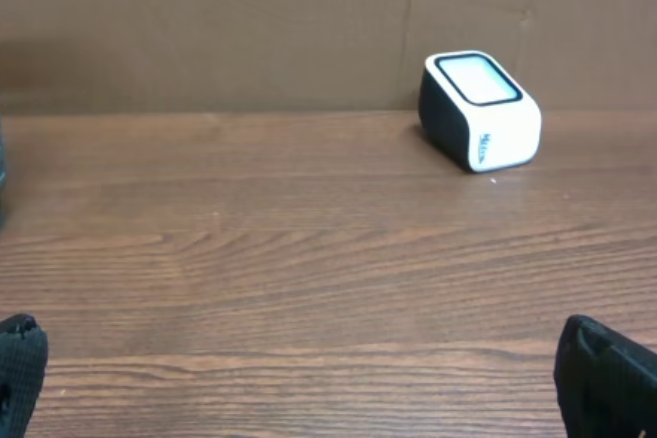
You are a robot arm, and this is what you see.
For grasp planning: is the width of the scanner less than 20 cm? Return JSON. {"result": true}
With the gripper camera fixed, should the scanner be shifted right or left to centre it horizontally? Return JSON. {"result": "left"}
